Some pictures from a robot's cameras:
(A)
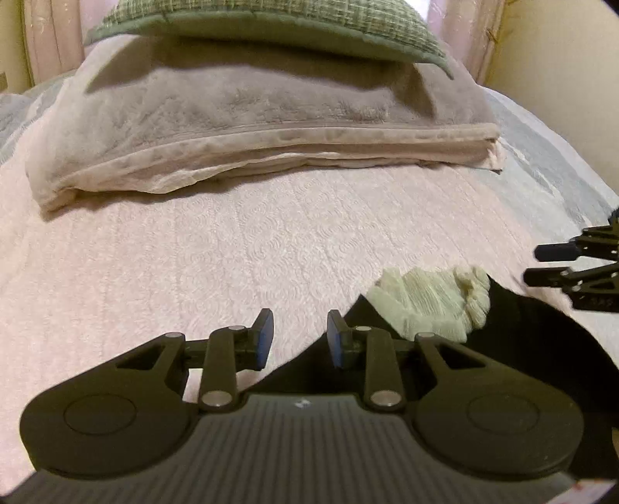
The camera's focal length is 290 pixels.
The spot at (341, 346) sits 101 millimeters from the camera.
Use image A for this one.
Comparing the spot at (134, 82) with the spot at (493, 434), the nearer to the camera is the spot at (493, 434).
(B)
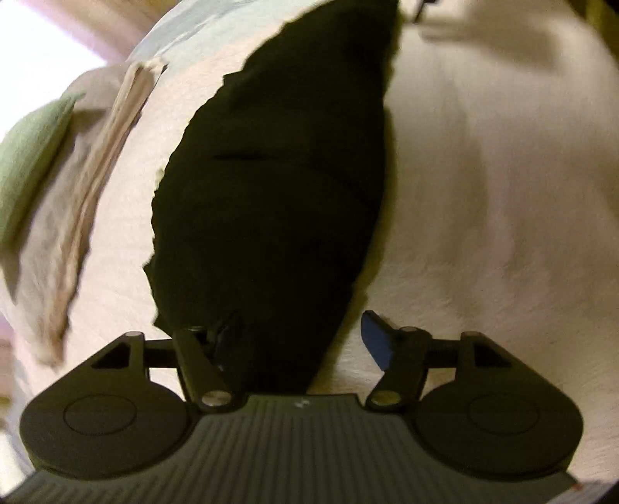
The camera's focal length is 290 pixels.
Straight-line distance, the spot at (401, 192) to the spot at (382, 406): 137 millimeters.
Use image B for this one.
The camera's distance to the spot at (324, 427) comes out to 55 millimeters.
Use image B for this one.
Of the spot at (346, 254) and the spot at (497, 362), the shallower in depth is the spot at (497, 362).
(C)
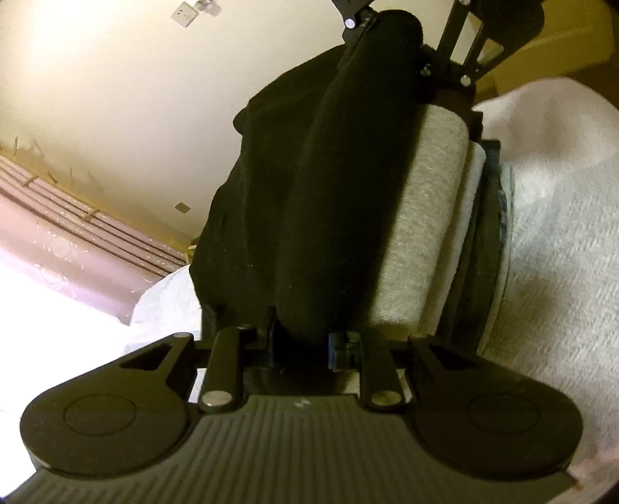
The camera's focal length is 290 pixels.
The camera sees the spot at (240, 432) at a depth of 53 millimeters.
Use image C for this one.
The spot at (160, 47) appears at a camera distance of 845 millimeters.
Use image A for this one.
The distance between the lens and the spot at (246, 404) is 62 millimeters.
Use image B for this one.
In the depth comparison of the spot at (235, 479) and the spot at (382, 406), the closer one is the spot at (235, 479).
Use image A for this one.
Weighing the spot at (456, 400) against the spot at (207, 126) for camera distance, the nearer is the spot at (456, 400).
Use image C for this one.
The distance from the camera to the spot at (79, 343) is 1075 millimeters.
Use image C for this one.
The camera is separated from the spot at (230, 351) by 87 millimeters.
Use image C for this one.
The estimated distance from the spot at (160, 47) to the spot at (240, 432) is 1330 millimeters.
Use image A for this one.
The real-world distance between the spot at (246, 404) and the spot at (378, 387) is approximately 33 millimeters.
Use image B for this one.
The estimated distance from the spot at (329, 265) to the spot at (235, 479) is 128 millimeters.
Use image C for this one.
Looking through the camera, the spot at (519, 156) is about 273 millimeters away.
